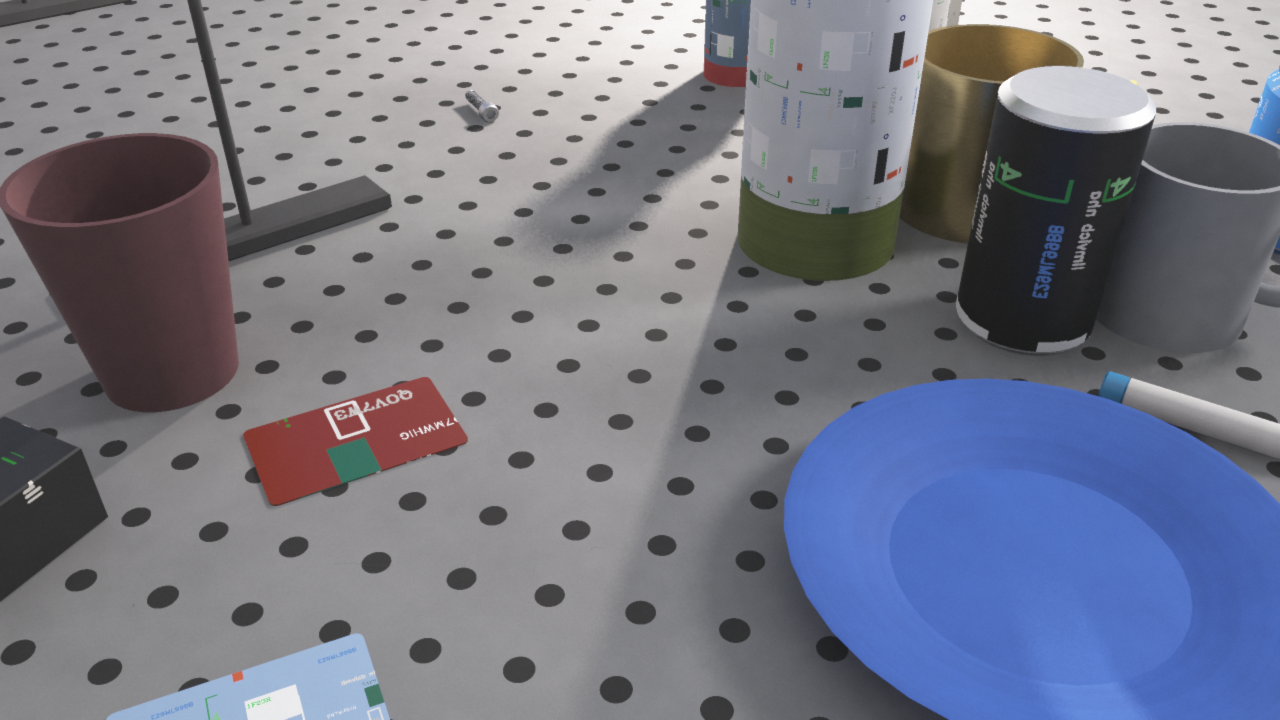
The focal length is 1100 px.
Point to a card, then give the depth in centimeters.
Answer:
[352, 440], 47.9 centimeters

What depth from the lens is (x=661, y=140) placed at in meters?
0.727

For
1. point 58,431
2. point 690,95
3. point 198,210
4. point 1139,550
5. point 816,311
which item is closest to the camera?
point 1139,550

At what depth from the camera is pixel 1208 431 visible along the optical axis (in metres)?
0.476

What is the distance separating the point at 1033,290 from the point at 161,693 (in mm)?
395

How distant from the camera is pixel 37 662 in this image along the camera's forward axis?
1.261 feet

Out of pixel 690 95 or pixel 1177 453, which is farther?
pixel 690 95

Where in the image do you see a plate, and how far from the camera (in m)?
[1040,556], 0.419 m

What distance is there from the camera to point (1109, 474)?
1.478 feet

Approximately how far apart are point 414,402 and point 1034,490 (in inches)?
10.64

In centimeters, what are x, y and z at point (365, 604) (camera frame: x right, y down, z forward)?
(-10.1, 9.0, 40.5)

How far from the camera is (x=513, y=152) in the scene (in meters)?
0.713

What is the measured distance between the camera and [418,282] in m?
0.585

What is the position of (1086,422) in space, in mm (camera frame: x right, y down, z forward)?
(189, 26, 466)

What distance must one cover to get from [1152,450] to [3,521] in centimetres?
44.4

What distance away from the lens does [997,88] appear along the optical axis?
0.563 meters

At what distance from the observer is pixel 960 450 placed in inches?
18.21

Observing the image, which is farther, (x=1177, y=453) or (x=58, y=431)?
(x=58, y=431)

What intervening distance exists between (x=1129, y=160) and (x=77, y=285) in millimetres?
442
